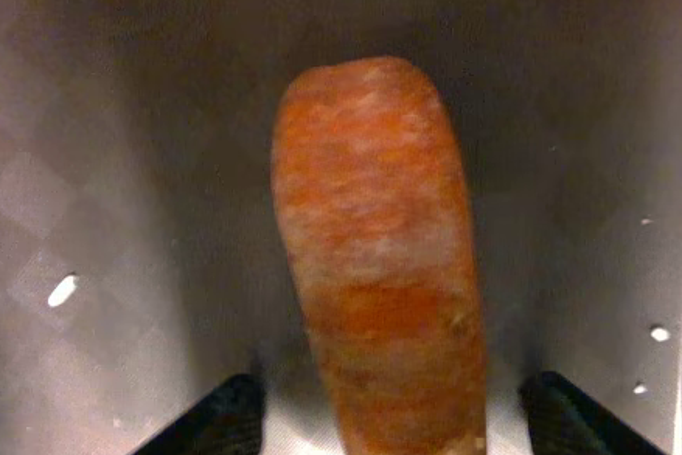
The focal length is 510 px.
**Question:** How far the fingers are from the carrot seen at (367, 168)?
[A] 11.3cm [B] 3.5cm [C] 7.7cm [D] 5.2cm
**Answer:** D

